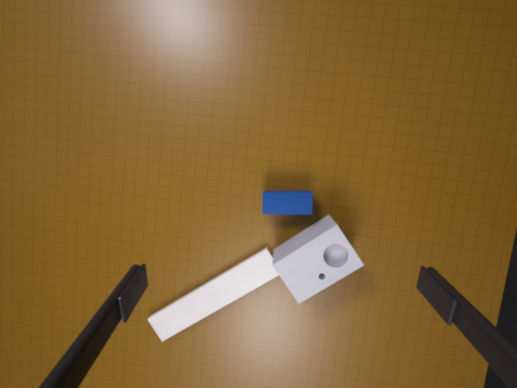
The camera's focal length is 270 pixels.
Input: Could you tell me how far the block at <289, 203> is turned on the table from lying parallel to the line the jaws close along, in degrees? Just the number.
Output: 2
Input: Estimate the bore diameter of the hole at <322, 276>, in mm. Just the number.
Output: 6
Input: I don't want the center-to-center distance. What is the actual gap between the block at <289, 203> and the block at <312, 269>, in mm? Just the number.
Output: 15
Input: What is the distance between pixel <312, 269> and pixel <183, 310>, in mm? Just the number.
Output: 162
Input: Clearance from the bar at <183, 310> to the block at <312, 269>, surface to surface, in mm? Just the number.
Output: 5
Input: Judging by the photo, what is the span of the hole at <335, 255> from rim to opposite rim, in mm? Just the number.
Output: 23
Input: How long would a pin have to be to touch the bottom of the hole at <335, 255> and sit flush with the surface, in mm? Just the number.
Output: 9
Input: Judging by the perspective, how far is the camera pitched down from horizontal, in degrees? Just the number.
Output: 81
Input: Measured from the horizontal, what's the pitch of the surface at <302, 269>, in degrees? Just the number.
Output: 0
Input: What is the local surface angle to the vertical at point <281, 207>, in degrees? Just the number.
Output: 90
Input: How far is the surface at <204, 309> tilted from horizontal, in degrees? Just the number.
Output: 0
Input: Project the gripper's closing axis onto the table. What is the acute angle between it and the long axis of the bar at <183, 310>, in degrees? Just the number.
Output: 33
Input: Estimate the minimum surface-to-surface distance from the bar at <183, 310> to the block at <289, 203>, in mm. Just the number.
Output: 42
